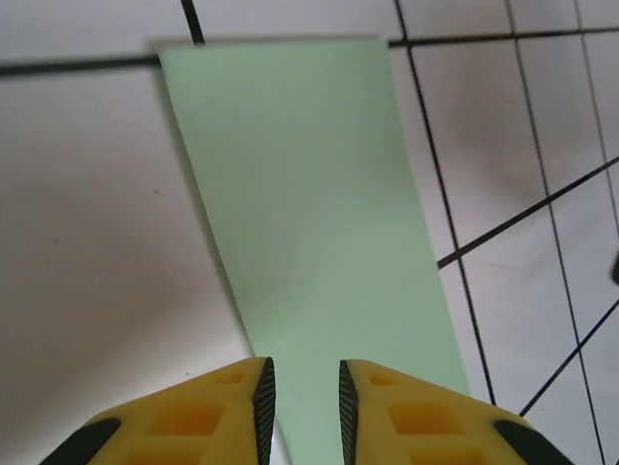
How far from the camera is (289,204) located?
139mm

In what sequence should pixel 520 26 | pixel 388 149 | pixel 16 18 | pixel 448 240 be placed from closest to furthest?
1. pixel 16 18
2. pixel 388 149
3. pixel 448 240
4. pixel 520 26

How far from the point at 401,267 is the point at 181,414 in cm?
11.9

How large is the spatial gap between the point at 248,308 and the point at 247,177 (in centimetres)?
4.2

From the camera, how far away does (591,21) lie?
0.994 feet

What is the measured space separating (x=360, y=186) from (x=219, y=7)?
8.0 cm

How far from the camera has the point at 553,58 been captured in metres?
0.264

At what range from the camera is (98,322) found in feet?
0.340

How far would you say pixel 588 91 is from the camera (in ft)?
0.964

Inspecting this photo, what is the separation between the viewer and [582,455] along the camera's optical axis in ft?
0.847

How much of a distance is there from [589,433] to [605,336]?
0.068 meters

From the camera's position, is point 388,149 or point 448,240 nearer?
point 388,149

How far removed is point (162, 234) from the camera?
0.375ft

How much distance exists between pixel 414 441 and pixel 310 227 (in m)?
0.093

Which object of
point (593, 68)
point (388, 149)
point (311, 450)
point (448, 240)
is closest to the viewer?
point (311, 450)

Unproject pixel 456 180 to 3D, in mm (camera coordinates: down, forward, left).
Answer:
(-25, 195, -71)

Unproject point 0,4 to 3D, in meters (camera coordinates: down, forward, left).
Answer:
(-0.055, 0.095, 0.075)

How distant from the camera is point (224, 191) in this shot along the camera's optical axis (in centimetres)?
12.6

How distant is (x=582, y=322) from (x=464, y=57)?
19.2 centimetres

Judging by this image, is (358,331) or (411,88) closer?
(358,331)

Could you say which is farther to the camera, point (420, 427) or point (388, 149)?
point (388, 149)

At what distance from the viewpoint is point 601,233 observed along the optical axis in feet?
0.964

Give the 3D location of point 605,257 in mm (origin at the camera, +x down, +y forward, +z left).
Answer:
(18, 295, -216)
